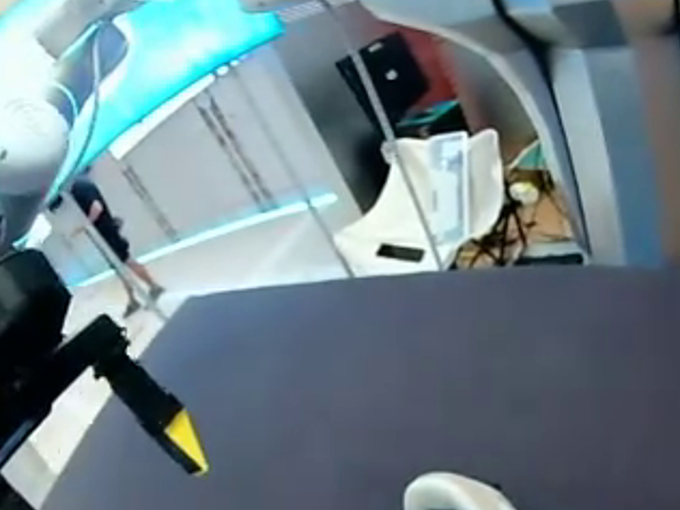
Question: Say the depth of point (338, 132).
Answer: 77.0 inches

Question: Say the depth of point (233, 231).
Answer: 168.5 inches

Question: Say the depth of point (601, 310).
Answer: 15.6 inches

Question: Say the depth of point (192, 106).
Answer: 143.2 inches

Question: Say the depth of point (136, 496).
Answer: 20.8 inches

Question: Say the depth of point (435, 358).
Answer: 18.0 inches

